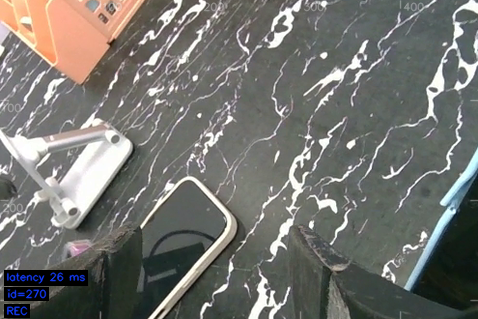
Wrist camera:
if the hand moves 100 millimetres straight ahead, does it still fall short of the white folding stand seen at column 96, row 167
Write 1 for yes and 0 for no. 1
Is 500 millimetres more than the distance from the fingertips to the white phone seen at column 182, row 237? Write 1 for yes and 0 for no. 1
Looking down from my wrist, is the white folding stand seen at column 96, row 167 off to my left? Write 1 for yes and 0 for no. 1
